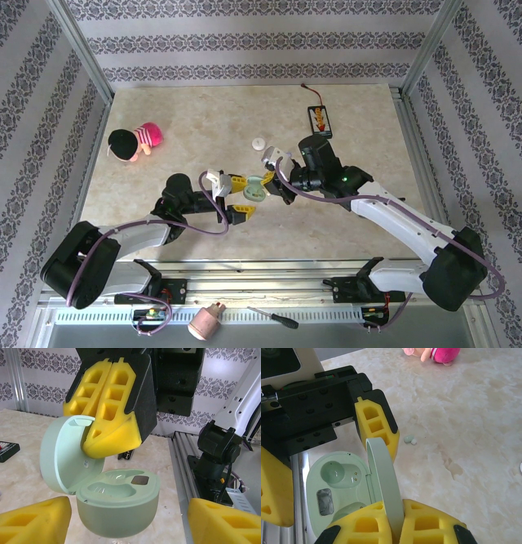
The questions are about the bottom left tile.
Distance of the case at pixel column 118, row 516 relative to the spot at column 174, row 379? No need to be exact. Say it as you would aloud. Answer: eleven centimetres
Which is closer: the spot at column 96, row 460, the case at pixel column 118, row 516? Answer: the case at pixel column 118, row 516
What is the range offset of the spot at column 11, row 479 behind the spot at column 85, row 376? No need to be exact. Say it as you would aloud. Answer: twenty-four centimetres
What's the depth of the spot at column 174, row 379 in this frame? No need to be exact. Say it as you would aloud. Answer: twelve centimetres
Can you see whether the spot at column 170, row 497 or the spot at column 131, row 467 is farther from the camera? Answer: the spot at column 131, row 467
How far into the scene is the spot at column 103, row 364, counting from the camera? No need to be exact. Say it as you would aloud. Answer: eleven centimetres
I'm wondering how far the spot at column 96, row 460 is from the spot at column 103, row 364. No need to be exact. Say it as you would aloud. Answer: six centimetres
Please determine how far apart the spot at column 131, row 467 and the spot at column 170, row 497 are. No need to be exact. Say it as you would aloud. Answer: fourteen centimetres
